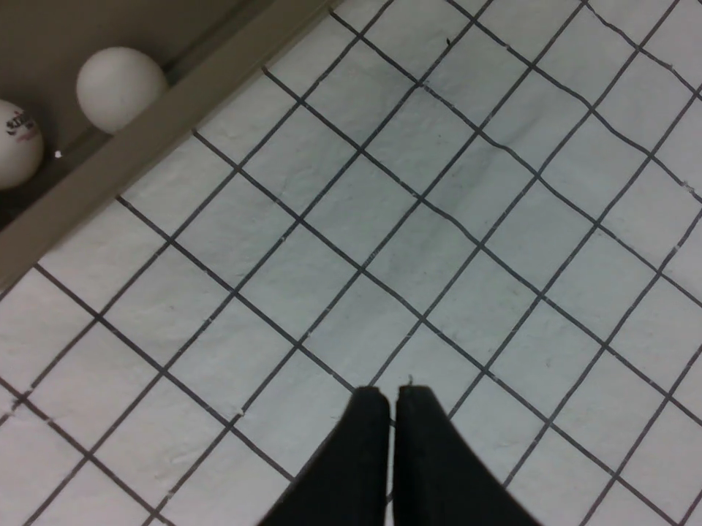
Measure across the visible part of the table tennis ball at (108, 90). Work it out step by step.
Real size ~ 3.9 cm
Endpoints: (83, 112), (148, 56)
Apparent size = sqrt((148 - 83)**2 + (112 - 56)**2) = 86 px
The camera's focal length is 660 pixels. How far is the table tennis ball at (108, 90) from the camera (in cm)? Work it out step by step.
Depth = focal length * real size / apparent size = 660 * 3.9 / 86 = 29.9 cm
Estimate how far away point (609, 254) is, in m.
0.335
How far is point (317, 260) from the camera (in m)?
0.319
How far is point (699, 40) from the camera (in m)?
0.364
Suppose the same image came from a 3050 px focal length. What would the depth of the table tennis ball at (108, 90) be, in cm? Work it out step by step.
Depth = focal length * real size / apparent size = 3050 * 3.9 / 86 = 138.3 cm
